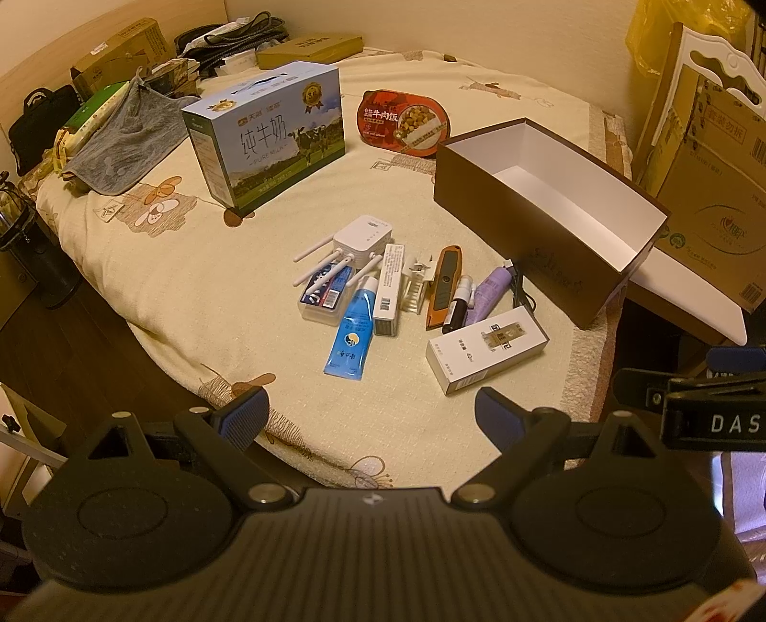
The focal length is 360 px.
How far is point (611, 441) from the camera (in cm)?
6.9
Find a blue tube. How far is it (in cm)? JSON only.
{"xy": [352, 335], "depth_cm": 45.1}
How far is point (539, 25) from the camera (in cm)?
86.0
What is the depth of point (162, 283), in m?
0.528
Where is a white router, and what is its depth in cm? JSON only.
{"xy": [360, 239], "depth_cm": 50.2}
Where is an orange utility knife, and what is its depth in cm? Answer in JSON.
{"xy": [443, 287], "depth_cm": 48.0}
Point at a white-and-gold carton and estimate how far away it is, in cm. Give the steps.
Pixel: (486, 349)
Opposite edges: (475, 322), (498, 373)
Apparent size = sqrt((498 - 475)^2 + (373 - 322)^2) = 56 px
Physical size ≈ 6.7 cm
Distance from the camera = focal length * physical size / apparent size = 360 * 6.7 / 56 = 43.1 cm
